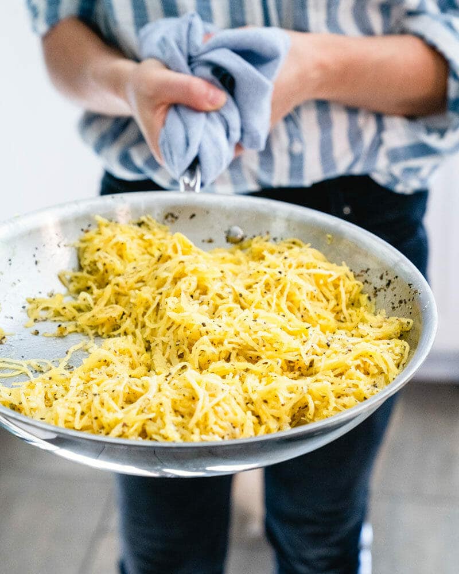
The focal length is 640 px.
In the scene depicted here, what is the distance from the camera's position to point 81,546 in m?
1.29

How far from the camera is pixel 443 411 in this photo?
1615mm

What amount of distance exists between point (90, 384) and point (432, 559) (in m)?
0.98

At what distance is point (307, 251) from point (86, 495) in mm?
938

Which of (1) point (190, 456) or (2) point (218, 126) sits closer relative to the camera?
(1) point (190, 456)

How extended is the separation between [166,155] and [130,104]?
106mm

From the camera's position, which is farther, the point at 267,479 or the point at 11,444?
the point at 11,444

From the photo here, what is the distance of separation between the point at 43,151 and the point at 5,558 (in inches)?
36.6

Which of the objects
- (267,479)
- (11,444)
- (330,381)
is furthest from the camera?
(11,444)

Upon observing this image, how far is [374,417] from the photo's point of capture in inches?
34.5

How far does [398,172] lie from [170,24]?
37 centimetres

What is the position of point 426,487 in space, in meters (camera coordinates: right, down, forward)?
(0.43, 0.44, 1.41)

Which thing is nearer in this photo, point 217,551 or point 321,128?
point 321,128

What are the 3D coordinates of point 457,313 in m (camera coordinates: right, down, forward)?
(0.57, 0.07, 1.61)

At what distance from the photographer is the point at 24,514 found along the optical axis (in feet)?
4.42

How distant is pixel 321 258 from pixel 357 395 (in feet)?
0.75

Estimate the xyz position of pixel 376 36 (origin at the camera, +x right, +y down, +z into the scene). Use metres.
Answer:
(0.20, -0.34, 0.88)

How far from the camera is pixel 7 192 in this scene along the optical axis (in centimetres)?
159

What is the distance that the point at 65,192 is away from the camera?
1.60 meters

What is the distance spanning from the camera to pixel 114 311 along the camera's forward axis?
2.11ft

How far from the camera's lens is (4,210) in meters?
1.59

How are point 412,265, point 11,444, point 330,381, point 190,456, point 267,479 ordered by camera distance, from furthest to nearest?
point 11,444 > point 267,479 > point 412,265 > point 330,381 > point 190,456

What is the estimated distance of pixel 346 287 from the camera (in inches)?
26.3
